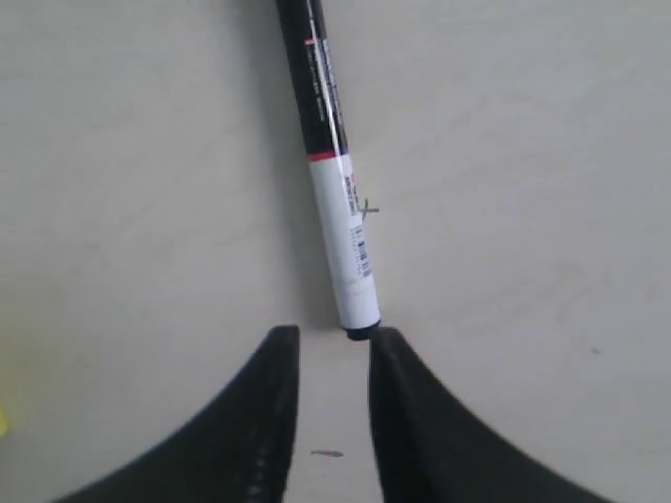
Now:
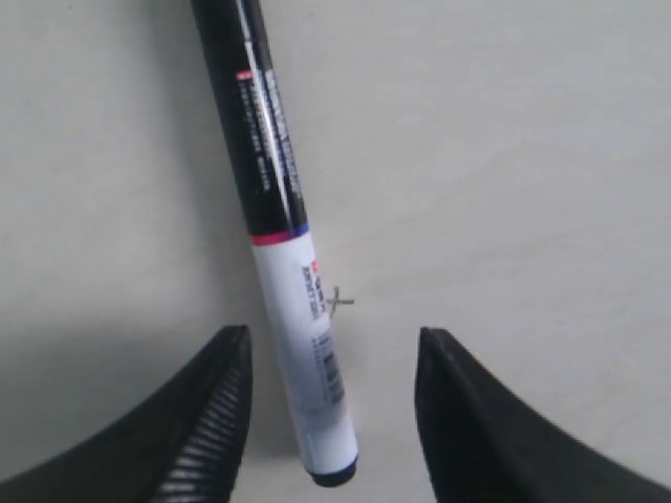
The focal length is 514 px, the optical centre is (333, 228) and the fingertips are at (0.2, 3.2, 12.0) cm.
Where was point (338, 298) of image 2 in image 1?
[367, 207]
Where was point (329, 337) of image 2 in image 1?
[361, 230]
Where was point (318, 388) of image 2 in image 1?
[353, 264]
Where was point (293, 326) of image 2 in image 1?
[336, 219]
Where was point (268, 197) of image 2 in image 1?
[322, 126]
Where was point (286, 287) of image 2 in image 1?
[332, 191]
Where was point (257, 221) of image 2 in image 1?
[313, 144]
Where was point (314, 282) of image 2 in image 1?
[352, 188]
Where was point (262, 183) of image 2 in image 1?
[319, 116]
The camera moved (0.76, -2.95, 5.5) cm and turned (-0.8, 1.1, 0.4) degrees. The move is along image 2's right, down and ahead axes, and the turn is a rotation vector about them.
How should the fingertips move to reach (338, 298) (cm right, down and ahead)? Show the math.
Same point in image 1: (367, 207)
Lens distortion: small
Without the rotation = (367, 207) rotated by (0.8, -1.1, -0.4) degrees = (357, 200)
Shift in y = 200 - 298 = -98 px
Pixels from centre = 200 - 228 = -28 px
Depth = (focal length * move down - pixels from centre * move ahead) / shift = (514 * (-2.95) - (-28) * 5.5) / (-98) = (-1516.3 - (-154)) / (-98) = -1362.3 / (-98) = 13.9 cm
Right of the camera = (x - centre x) * depth / focal length = (338 - 333) * 13.9 / 514 = 0.1 cm
Down from the camera = (y - centre y) * depth / focal length = (298 - 228) * 13.9 / 514 = 1.9 cm
From the fingertips = (right, down, depth) - fingertips = (0.1, 1.9, 13.9) - (0.2, 3.2, 12.0) = (-0.1, -1.3, 1.9) cm
Is that point where the fingertips would close? no
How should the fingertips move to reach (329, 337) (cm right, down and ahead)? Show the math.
Same point in image 1: (361, 230)
Lens distortion: small
Without the rotation = (361, 230) rotated by (0.8, -1.1, -0.4) degrees = (351, 223)
Shift in y = 223 - 337 = -114 px
Pixels from centre = 223 - 228 = -5 px
Depth = (focal length * move down - pixels from centre * move ahead) / shift = (514 * (-2.95) - (-5) * 5.5) / (-114) = (-1516.3 - (-27.5)) / (-114) = -1488.8 / (-114) = 13.1 cm
Right of the camera = (x - centre x) * depth / focal length = (329 - 333) * 13.1 / 514 = -0.1 cm
Down from the camera = (y - centre y) * depth / focal length = (337 - 228) * 13.1 / 514 = 2.8 cm
From the fingertips = (right, down, depth) - fingertips = (-0.1, 2.8, 13.1) - (0.2, 3.2, 12.0) = (-0.3, -0.4, 1.1) cm
Is that point where the fingertips would close? maybe
